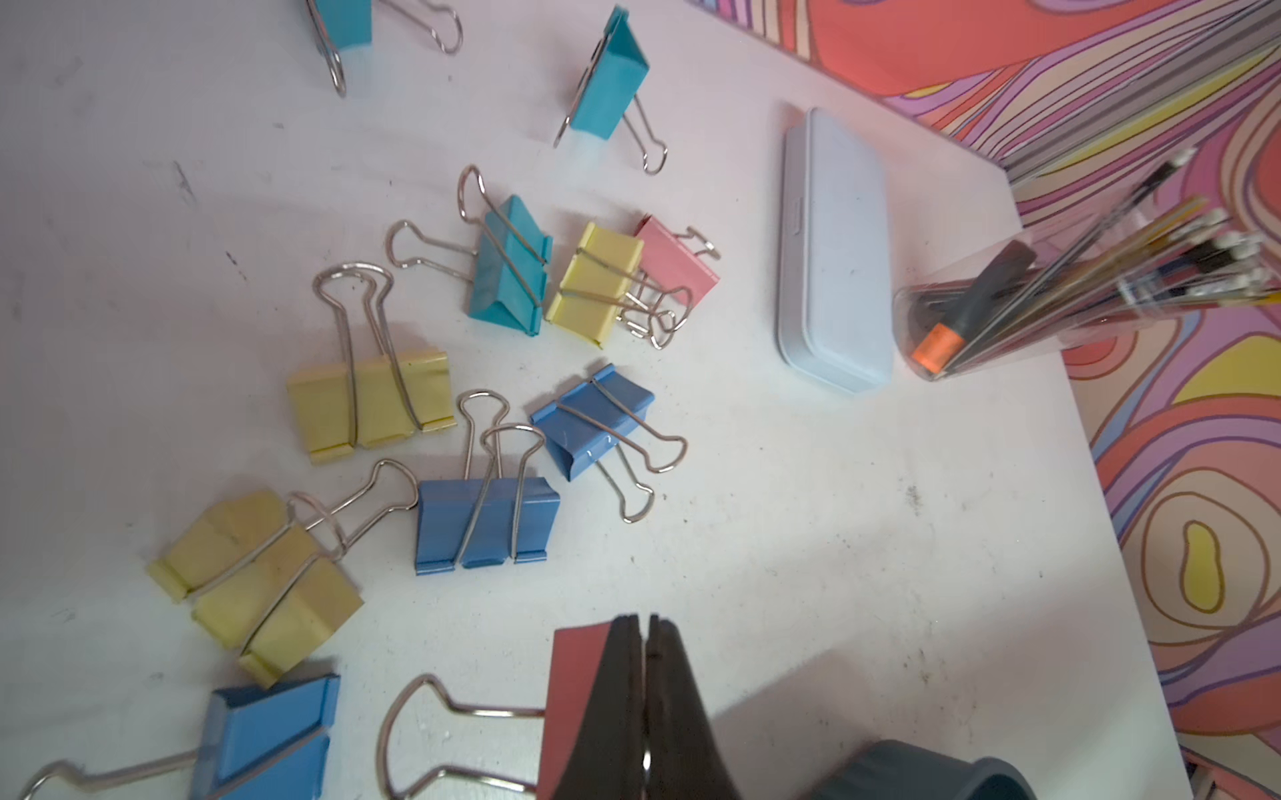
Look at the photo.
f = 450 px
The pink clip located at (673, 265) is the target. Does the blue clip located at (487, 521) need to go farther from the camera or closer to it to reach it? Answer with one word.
farther
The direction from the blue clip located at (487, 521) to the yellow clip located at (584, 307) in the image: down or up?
up
